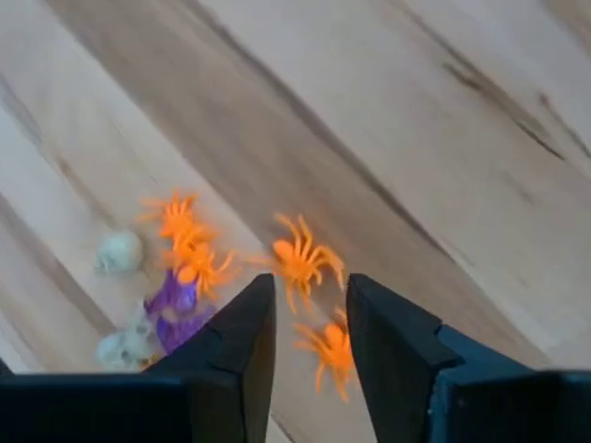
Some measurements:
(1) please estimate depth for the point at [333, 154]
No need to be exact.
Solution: 0.12 meters
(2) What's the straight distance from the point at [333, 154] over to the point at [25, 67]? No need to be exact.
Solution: 0.13 meters
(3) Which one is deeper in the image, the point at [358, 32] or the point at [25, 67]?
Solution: the point at [25, 67]
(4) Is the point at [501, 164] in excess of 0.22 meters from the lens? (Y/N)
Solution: N
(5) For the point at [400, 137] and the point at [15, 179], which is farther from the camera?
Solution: the point at [15, 179]
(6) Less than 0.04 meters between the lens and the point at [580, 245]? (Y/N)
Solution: N
